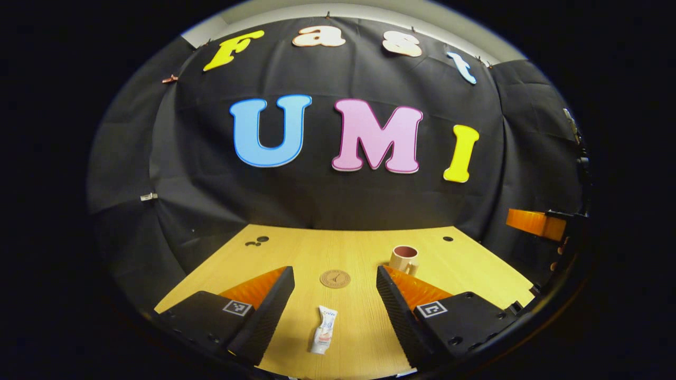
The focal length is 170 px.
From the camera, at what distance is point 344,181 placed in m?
0.668

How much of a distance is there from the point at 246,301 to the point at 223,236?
0.780 m

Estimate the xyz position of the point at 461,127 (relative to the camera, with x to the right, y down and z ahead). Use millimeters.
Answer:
(588, -361, 584)

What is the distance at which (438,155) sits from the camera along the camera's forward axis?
63.5 centimetres

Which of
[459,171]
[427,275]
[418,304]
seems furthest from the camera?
[459,171]

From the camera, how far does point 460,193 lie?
70.1 centimetres

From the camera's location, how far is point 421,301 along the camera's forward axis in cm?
7.9

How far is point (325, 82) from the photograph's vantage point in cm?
52.4

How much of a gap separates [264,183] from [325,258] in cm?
41.4

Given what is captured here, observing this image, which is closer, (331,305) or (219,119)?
(331,305)

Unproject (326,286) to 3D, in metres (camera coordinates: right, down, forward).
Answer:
(-0.033, 0.293, 0.406)

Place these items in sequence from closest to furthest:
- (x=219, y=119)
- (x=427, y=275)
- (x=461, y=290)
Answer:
1. (x=461, y=290)
2. (x=427, y=275)
3. (x=219, y=119)

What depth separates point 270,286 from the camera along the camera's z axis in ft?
0.338

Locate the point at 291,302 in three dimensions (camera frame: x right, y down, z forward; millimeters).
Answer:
(-118, 310, 334)

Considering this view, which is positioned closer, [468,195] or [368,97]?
[368,97]

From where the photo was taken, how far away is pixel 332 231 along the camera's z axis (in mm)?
746

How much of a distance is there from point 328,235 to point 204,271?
20.70 inches

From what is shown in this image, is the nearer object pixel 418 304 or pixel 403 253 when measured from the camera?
pixel 418 304

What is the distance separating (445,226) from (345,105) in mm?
828

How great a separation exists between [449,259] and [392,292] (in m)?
0.583

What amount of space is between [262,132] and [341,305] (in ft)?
2.296

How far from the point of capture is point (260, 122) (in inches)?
21.81

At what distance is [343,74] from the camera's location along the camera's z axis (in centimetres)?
51.4
